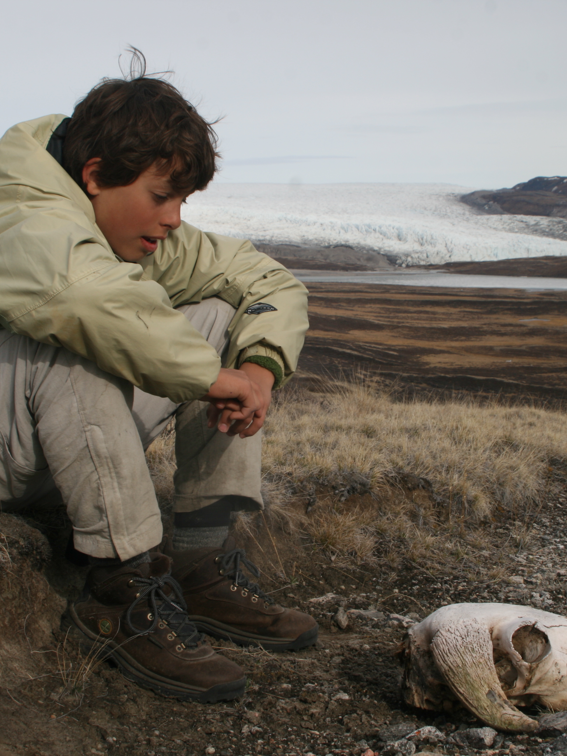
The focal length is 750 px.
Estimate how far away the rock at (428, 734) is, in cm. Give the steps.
Endpoints: (405, 736), (445, 738)
Real size: about 8.6 cm
Apparent size = sqrt((445 - 405)^2 + (738 - 736)^2) = 40 px
Distance = focal length * real size / apparent size = 750 * 8.6 / 40 = 161.2 cm
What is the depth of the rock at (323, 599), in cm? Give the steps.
Endpoints: (308, 601), (343, 598)
Real size: about 12.2 cm
Apparent size = sqrt((343 - 308)^2 + (601 - 598)^2) = 35 px
Distance = focal length * real size / apparent size = 750 * 12.2 / 35 = 261.4 cm
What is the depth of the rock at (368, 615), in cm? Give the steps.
Endpoints: (347, 614), (386, 616)
Real size: about 12.6 cm
Apparent size = sqrt((386 - 347)^2 + (616 - 614)^2) = 39 px
Distance = focal length * real size / apparent size = 750 * 12.6 / 39 = 242.3 cm
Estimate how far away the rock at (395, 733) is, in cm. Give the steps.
Endpoints: (377, 736), (418, 727)
Real size: about 9.1 cm
Apparent size = sqrt((418 - 377)^2 + (736 - 727)^2) = 42 px
Distance = focal length * real size / apparent size = 750 * 9.1 / 42 = 162.5 cm
